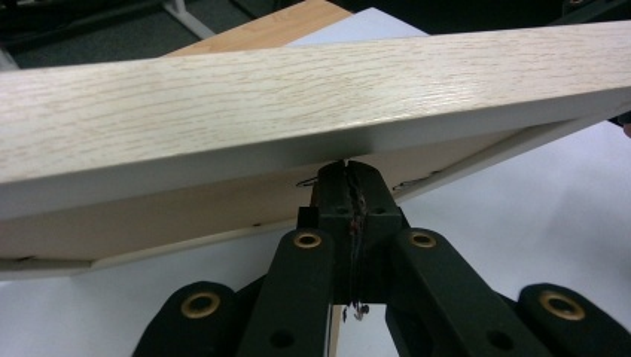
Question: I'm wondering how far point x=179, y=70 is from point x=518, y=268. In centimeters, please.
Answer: 27.4 cm.

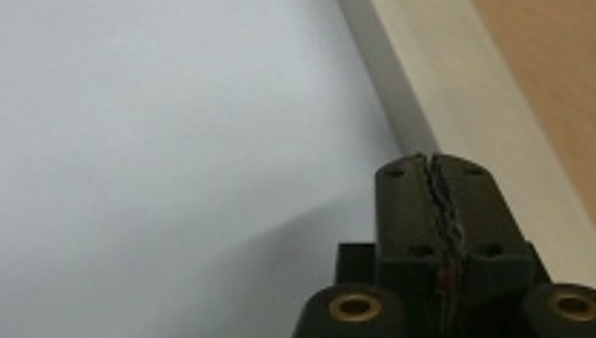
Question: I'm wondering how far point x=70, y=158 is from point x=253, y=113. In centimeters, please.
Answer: 4.1 cm.

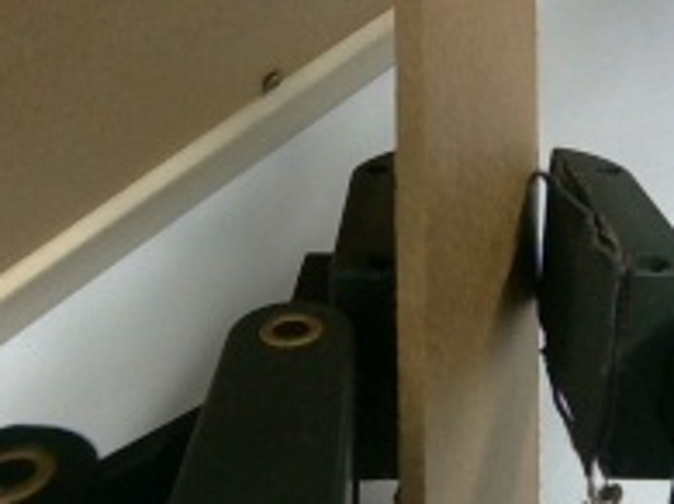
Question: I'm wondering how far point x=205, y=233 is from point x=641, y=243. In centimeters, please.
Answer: 12.3 cm.

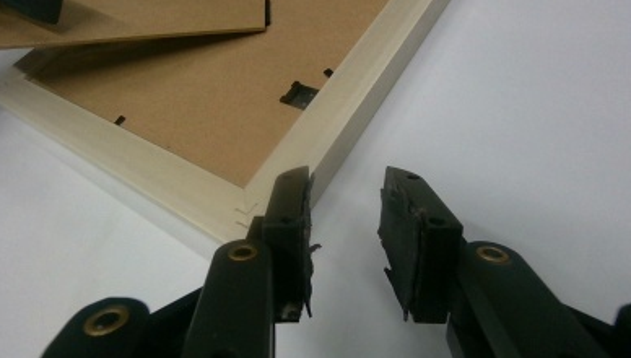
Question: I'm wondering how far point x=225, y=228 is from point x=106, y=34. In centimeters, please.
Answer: 14.5 cm.

